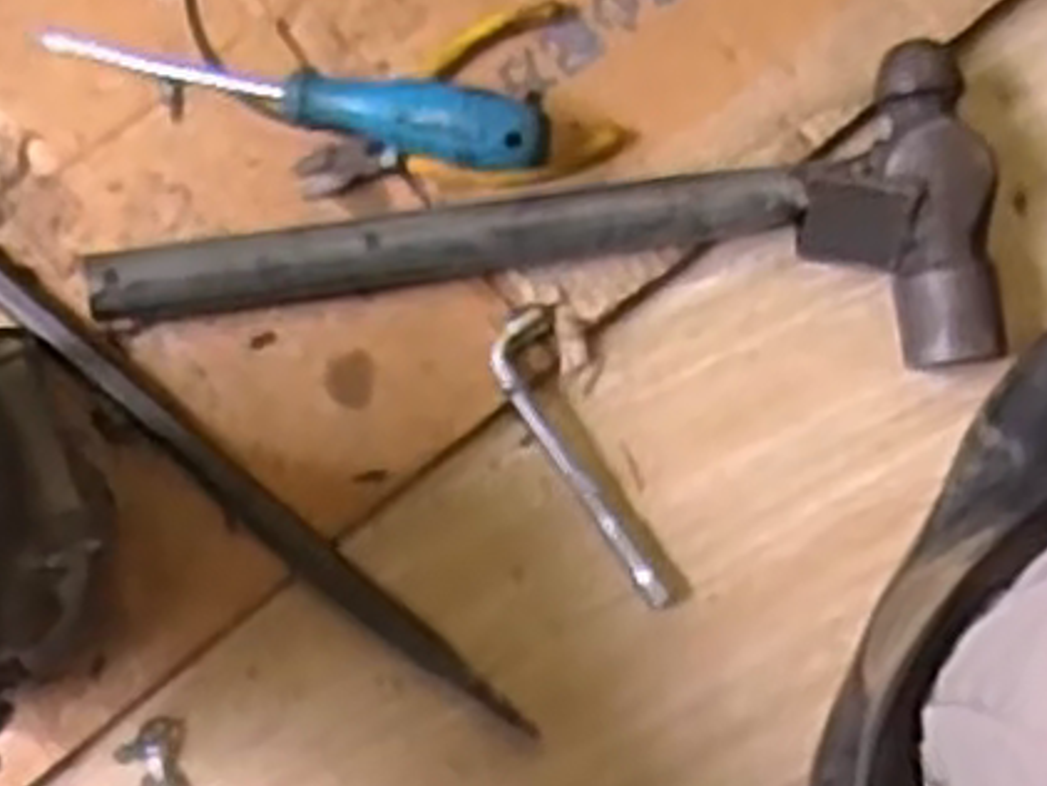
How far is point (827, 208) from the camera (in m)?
0.647
